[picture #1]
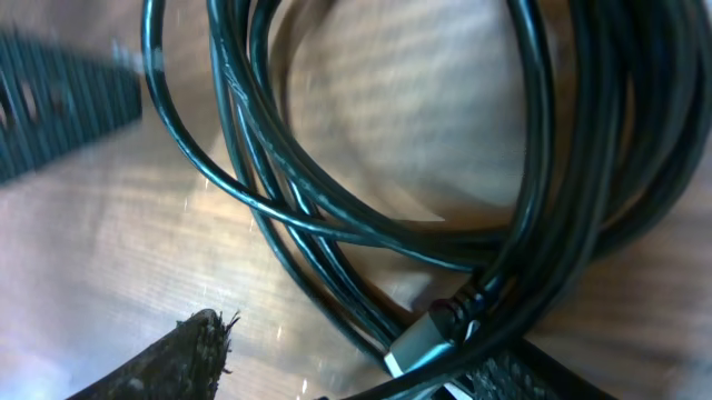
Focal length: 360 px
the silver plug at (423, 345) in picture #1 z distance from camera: 8.4 centimeters.
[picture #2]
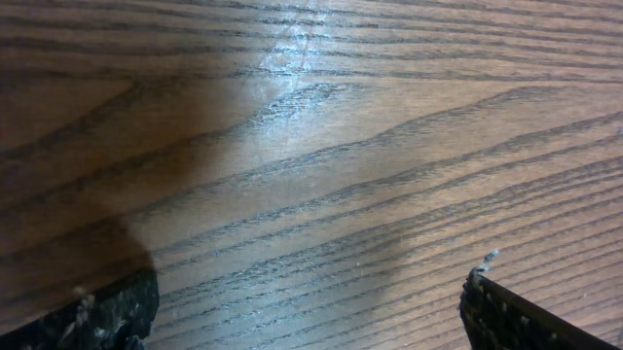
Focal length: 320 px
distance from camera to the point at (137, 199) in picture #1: 16.4 centimeters.
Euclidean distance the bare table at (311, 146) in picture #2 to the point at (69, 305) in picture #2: 7.2 centimeters.
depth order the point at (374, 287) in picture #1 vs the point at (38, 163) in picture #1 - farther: The point at (374, 287) in picture #1.
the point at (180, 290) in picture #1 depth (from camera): 16.5 centimeters.
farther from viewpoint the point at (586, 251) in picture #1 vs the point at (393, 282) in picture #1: The point at (393, 282) in picture #1.
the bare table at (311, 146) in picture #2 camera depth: 10.1 centimeters.
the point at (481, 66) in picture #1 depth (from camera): 7.9 centimeters.
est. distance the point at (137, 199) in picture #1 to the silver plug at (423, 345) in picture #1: 14.4 centimeters.
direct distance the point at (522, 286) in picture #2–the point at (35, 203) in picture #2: 19.2 centimeters.
